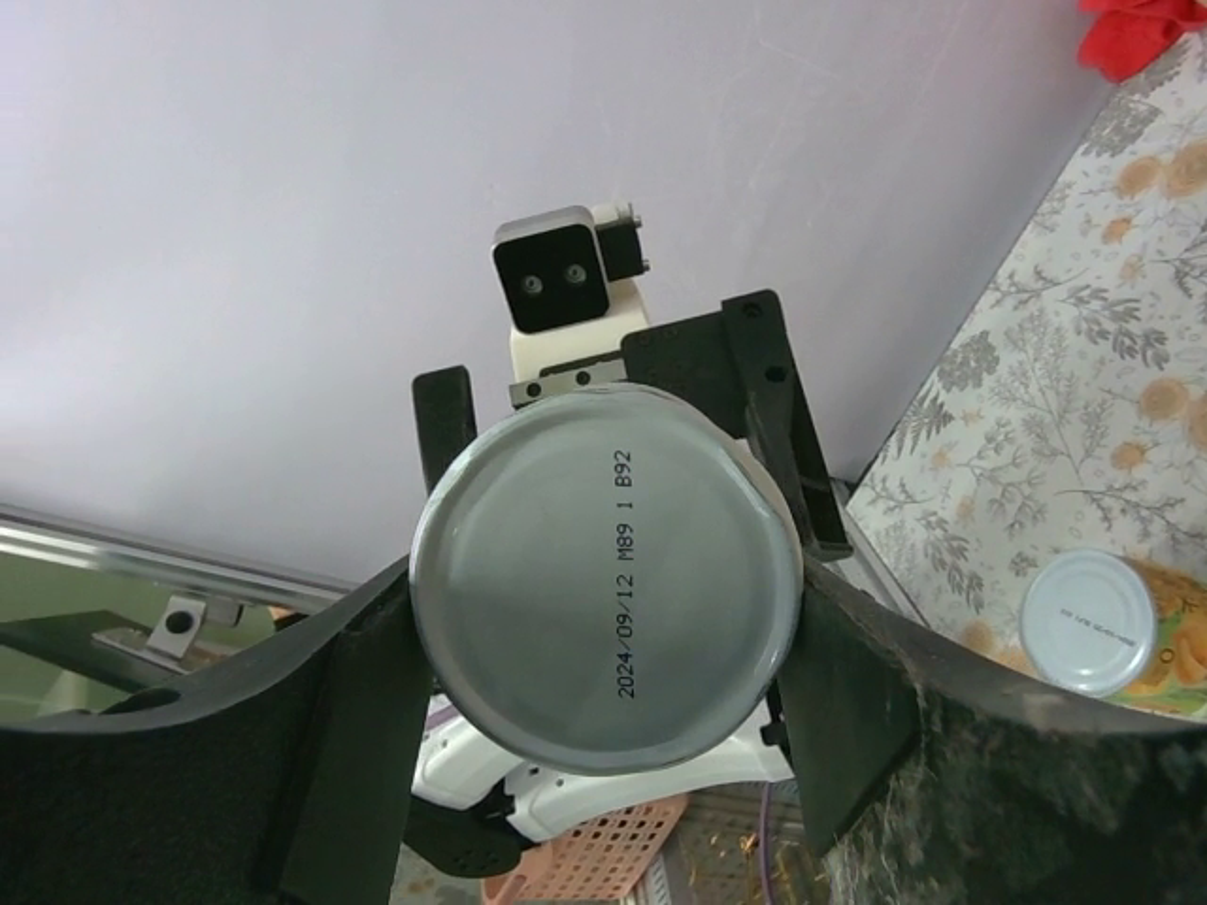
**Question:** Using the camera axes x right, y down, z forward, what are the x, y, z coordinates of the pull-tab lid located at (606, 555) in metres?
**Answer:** (-0.001, 0.015, 0.120)

